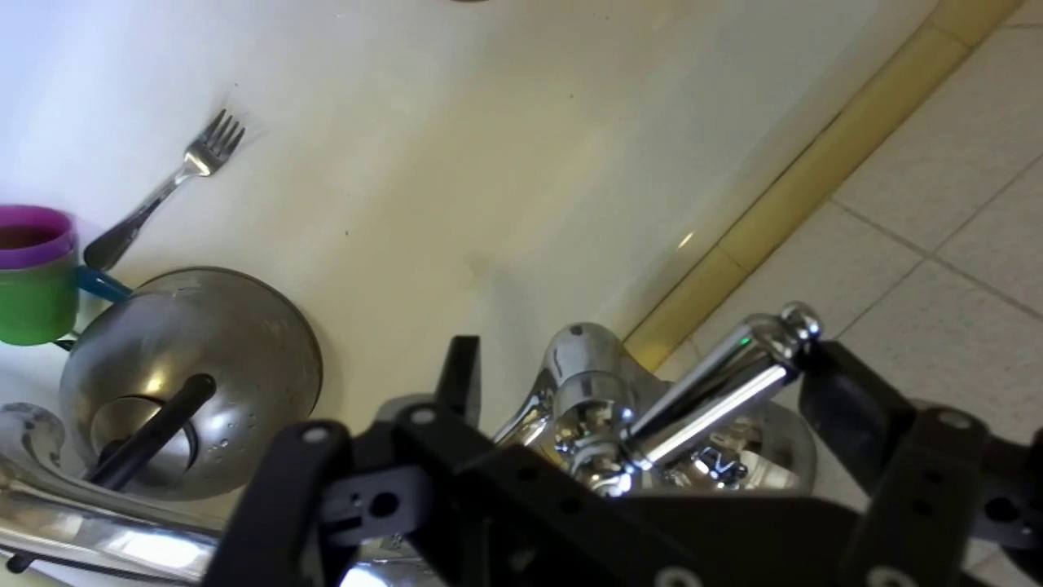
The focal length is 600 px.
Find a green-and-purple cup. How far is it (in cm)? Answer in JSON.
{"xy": [37, 297], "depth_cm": 49.5}
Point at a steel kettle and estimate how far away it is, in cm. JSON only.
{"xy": [237, 366], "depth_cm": 47.4}
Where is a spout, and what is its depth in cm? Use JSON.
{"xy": [97, 521], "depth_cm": 16.9}
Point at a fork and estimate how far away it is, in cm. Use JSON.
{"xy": [200, 161], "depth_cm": 49.1}
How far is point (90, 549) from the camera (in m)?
0.17
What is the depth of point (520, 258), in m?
0.52
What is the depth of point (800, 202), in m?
0.34
